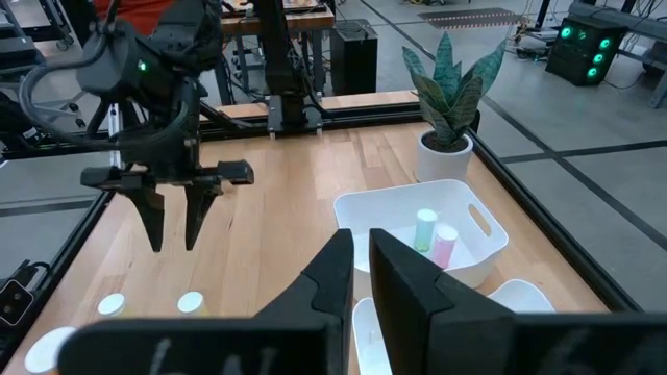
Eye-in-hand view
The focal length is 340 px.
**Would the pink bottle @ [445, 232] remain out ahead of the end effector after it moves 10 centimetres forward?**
yes

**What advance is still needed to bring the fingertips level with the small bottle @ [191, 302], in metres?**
about 0.201 metres

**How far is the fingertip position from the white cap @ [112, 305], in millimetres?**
about 376 millimetres

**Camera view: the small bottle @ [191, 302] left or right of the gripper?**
left

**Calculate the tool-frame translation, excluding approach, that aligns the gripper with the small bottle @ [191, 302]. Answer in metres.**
left 0.164 metres / down 0.192 metres

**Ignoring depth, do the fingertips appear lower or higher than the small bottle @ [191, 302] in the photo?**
higher

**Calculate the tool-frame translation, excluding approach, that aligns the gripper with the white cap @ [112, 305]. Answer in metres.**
left 0.251 metres / down 0.196 metres

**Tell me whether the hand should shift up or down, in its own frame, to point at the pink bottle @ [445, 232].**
down

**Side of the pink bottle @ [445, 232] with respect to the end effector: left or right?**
right

